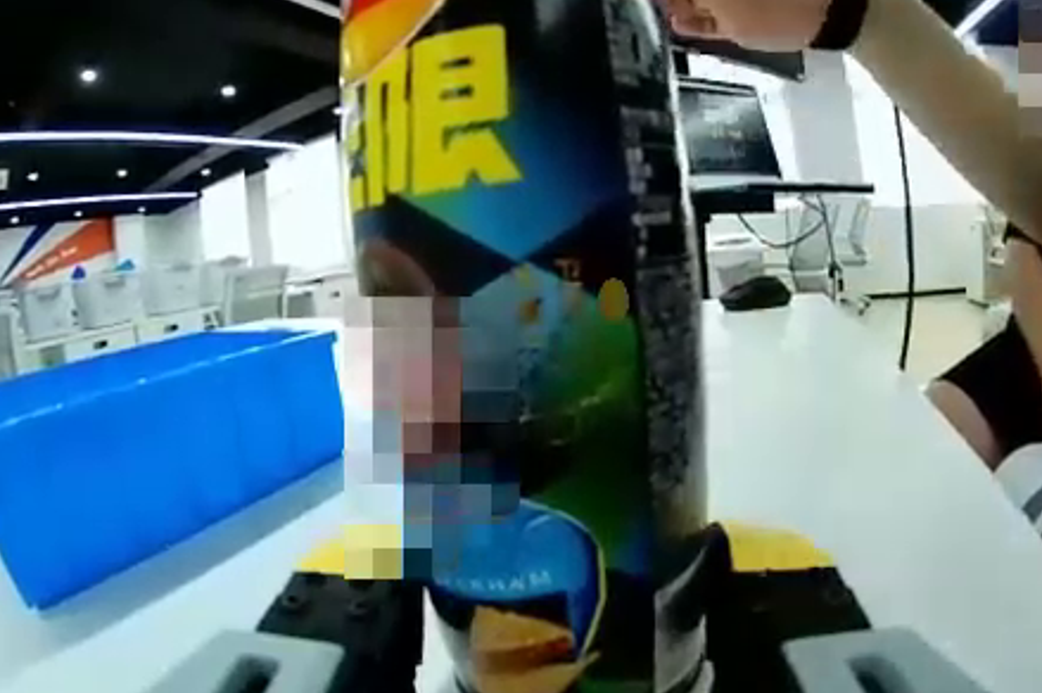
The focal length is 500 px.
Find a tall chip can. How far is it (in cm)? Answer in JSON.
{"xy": [525, 240], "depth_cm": 6.3}
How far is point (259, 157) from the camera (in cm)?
492.5
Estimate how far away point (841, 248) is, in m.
3.458
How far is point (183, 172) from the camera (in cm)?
471.3
